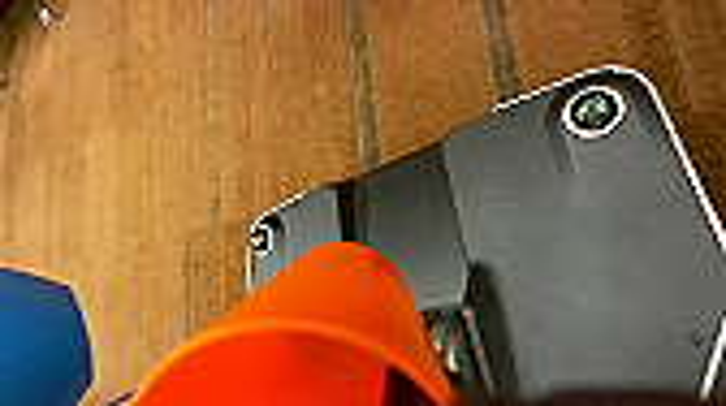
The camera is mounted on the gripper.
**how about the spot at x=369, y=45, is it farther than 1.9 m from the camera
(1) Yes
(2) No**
2

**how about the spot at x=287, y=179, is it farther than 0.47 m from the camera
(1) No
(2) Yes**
2

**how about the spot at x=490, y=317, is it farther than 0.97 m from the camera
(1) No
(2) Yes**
1

